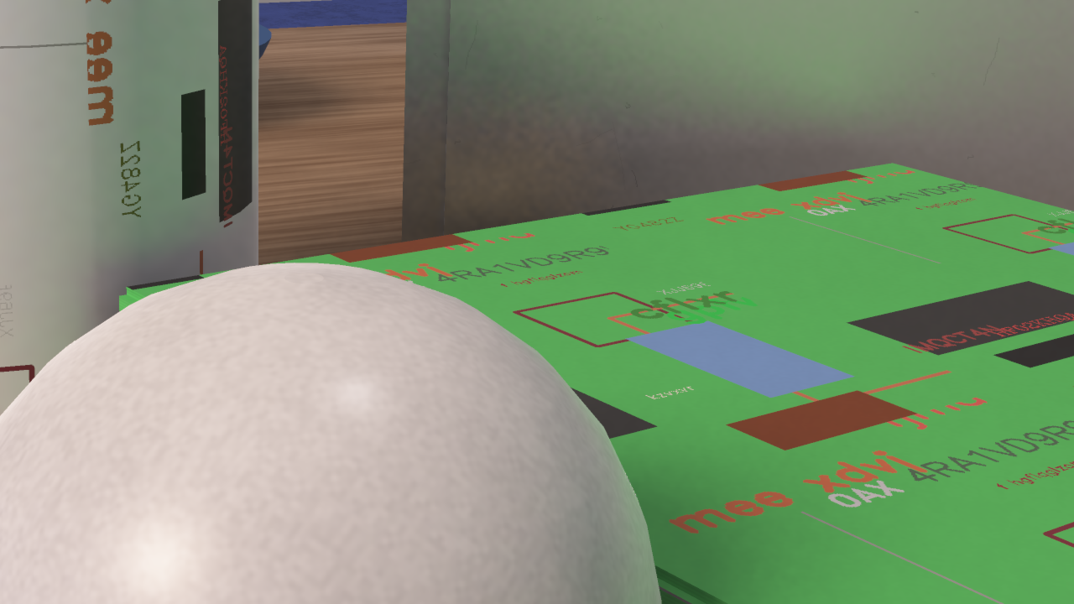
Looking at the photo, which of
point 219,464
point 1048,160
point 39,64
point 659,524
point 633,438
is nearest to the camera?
point 219,464

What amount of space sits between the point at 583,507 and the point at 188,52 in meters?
0.123

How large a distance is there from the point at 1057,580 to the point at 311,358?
70 mm

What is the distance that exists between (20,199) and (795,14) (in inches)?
5.75

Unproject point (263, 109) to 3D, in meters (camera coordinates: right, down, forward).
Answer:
(-0.067, -0.047, 0.485)

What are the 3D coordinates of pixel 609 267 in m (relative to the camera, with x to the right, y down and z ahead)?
(0.009, -0.004, 0.256)

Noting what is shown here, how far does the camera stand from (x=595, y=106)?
333mm

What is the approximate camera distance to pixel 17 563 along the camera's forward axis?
0.444 ft

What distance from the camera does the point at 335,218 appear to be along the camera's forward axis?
388 mm

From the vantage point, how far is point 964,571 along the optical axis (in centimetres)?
17.0

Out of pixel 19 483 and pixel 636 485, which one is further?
pixel 636 485

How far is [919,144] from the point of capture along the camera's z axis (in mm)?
338

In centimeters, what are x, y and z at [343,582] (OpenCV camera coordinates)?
(-1.3, 1.8, 13.0)

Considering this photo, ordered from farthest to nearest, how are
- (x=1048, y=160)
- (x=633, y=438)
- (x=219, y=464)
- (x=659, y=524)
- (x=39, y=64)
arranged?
(x=1048, y=160) → (x=39, y=64) → (x=633, y=438) → (x=659, y=524) → (x=219, y=464)

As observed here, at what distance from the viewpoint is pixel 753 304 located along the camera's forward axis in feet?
0.797

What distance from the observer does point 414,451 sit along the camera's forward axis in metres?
0.135

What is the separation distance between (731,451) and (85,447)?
0.077m

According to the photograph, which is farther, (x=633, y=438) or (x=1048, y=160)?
(x=1048, y=160)

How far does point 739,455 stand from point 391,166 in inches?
9.77

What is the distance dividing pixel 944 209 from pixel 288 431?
7.04 inches

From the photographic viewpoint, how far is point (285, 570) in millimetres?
130

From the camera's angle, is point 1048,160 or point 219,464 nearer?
point 219,464

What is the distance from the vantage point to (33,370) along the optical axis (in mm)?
242
